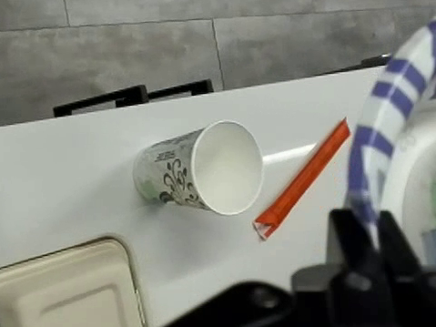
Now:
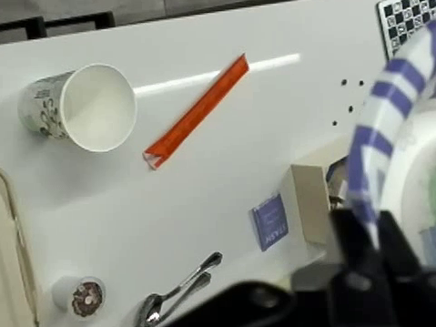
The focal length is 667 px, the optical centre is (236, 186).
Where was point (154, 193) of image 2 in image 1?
[266, 265]
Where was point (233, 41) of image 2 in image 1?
[334, 105]
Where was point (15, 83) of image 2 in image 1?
[133, 147]
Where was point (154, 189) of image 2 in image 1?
[265, 260]
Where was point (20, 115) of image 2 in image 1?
[136, 181]
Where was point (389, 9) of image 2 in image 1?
out of view
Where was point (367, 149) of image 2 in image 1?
moved
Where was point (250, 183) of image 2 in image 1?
hidden
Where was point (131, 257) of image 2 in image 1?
out of view
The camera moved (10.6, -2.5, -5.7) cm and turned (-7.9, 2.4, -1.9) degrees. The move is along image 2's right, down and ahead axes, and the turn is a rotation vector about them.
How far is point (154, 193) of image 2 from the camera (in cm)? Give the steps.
In image 1: (266, 265)
Lens distortion: small
Without the rotation = (266, 265) rotated by (7.9, -2.4, 1.9) degrees = (237, 173)
Parallax in x = 237 - 154 = 83 px
Pixels from centre = 237 - 236 = 1 px
Depth = (focal length × move right - pixels from centre × move ahead) / parallax = (667 × 10.6 - 1 × (-5.7)) / 83 = (7070.2 - (-5.7)) / 83 = 7075.9 / 83 = 85.3 cm
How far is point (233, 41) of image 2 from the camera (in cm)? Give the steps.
In image 1: (334, 105)
Lens distortion: small
Without the rotation = (334, 105) rotated by (7.9, -2.4, 1.9) degrees = (312, 13)
Parallax in x = 312 - 233 = 79 px
Pixels from centre = 312 - 236 = 76 px
Depth = (focal length × move right - pixels from centre × move ahead) / parallax = (667 × 10.6 - 76 × (-5.7)) / 79 = (7070.2 - (-433.2)) / 79 = 7503.4 / 79 = 95.0 cm
